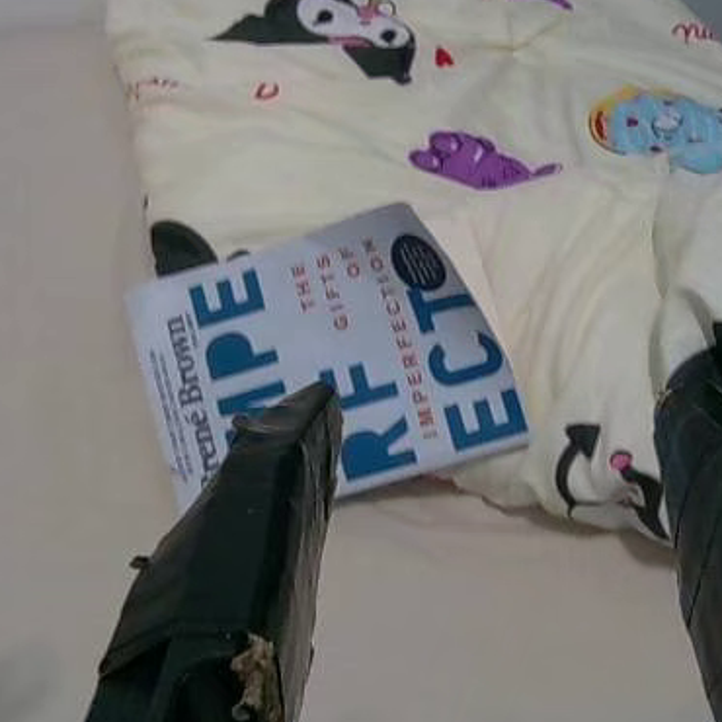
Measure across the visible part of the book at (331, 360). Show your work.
Actual span ≈ 18.8 cm
Opposite edges: (154, 411), (485, 317)
Span in pixels = sqrt((485 - 154)^2 + (411 - 317)^2) = 344 px
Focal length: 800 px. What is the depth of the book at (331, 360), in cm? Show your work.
Depth = focal length * actual span / span in pixels = 800 * 18.8 / 344 = 43.7 cm
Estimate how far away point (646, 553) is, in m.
0.43
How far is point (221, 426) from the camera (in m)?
0.43
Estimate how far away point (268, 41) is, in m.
0.74
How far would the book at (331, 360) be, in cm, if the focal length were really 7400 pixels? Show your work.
Depth = focal length * actual span / span in pixels = 7400 * 18.8 / 344 = 404.4 cm
